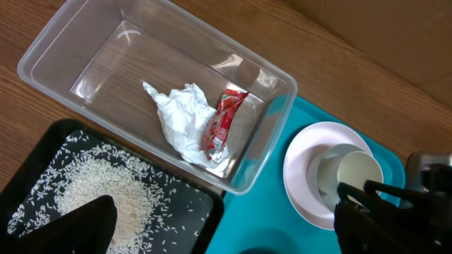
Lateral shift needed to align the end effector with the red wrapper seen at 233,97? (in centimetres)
1.2 cm right.
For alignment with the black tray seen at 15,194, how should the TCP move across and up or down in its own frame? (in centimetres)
Move 29.3 cm left and 14.9 cm down.
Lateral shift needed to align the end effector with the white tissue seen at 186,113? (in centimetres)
6.1 cm left.
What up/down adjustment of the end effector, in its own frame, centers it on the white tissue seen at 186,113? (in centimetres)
Move the gripper 6.0 cm down.
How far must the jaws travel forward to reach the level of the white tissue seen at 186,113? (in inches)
The white tissue seen at 186,113: 9.8 in.
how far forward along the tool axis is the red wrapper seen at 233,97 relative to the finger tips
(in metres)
Still 0.307 m.
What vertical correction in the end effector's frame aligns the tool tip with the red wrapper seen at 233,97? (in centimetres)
Move 5.5 cm down.
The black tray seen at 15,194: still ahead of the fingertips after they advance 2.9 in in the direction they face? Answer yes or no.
Yes.
